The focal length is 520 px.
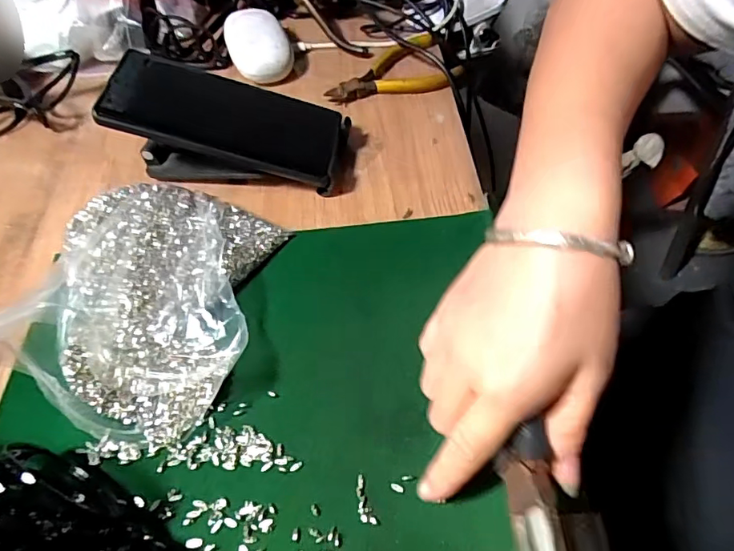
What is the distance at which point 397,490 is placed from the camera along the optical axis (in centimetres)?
26.1

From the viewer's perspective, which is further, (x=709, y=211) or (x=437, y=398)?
(x=709, y=211)

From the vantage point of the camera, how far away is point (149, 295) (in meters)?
0.319

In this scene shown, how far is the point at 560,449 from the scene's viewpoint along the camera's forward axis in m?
0.219

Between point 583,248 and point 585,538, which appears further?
point 585,538

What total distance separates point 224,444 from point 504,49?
130.4 centimetres

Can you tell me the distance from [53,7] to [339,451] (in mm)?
604

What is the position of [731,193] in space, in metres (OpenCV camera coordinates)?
(0.708, -0.160, 1.012)

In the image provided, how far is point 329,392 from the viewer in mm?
297

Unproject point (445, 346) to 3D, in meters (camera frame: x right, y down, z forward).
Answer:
(0.036, 0.032, 0.236)

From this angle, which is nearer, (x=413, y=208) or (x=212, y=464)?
(x=212, y=464)

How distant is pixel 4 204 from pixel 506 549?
43.0 cm

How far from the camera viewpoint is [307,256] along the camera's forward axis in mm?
357

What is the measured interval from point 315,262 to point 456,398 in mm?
160

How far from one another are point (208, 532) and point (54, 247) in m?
0.246

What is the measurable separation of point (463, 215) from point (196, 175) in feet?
0.674

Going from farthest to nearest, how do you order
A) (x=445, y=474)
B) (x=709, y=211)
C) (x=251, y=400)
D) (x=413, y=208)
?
(x=709, y=211), (x=413, y=208), (x=251, y=400), (x=445, y=474)

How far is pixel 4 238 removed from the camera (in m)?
0.388

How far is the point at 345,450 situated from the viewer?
0.276 m

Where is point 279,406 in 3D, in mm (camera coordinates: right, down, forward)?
(-49, 74, 292)

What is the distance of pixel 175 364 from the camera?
0.303 m

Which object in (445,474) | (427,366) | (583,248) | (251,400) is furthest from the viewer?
(251,400)

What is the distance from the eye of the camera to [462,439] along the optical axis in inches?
8.86
